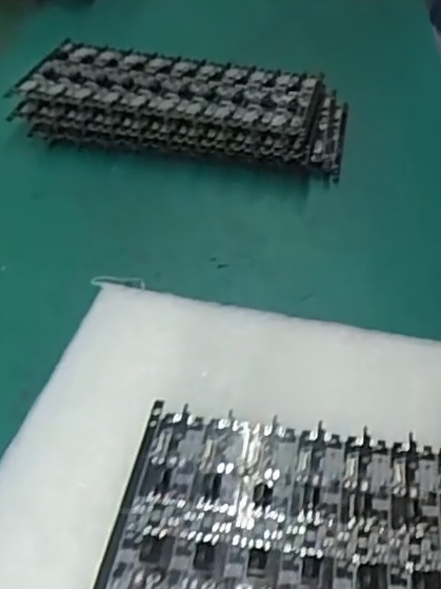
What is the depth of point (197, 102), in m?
0.353
